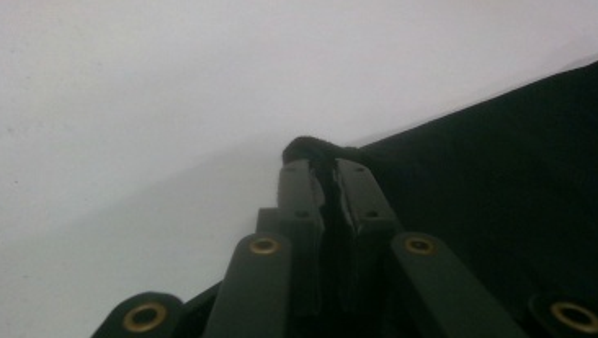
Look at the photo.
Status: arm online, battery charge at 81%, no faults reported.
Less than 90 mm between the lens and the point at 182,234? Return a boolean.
false
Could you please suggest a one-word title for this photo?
Gripping
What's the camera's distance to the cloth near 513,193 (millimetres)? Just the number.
182
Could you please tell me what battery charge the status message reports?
81%
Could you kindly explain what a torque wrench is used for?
A torque wrench is used to tighten a bolt or nut to a specific torque.
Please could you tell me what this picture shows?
The picture shows a dark two-fingered gripper pinching the edge of a piece of black fabric that lies on a plain, pale surface.
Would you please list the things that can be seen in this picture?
A dark gripper with brass-coloured rings, a piece of black fabric and a pale surface are in view.
